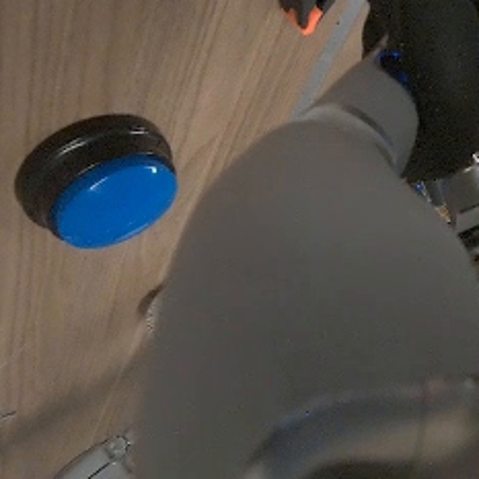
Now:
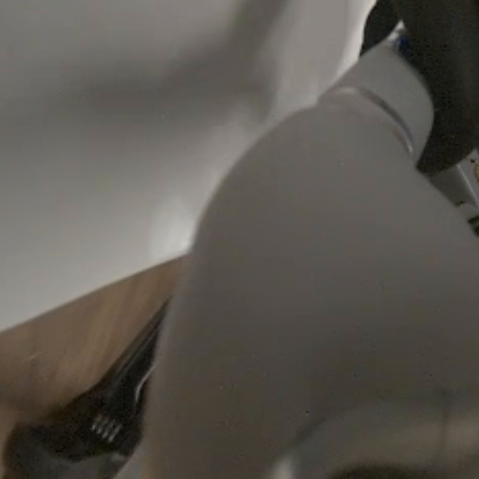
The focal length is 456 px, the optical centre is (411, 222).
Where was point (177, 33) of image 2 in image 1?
out of view
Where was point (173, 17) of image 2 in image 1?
out of view
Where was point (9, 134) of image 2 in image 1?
out of view
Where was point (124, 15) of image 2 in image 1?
out of view
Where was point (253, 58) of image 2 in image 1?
out of view
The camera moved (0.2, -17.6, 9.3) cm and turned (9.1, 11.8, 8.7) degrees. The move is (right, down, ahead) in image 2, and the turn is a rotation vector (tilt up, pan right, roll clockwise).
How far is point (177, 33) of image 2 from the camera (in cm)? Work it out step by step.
In image 1: out of view, so can't triangulate
Estimated depth ≈ 10.4 cm
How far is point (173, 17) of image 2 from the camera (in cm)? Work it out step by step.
In image 1: out of view, so can't triangulate
Estimated depth ≈ 10.1 cm
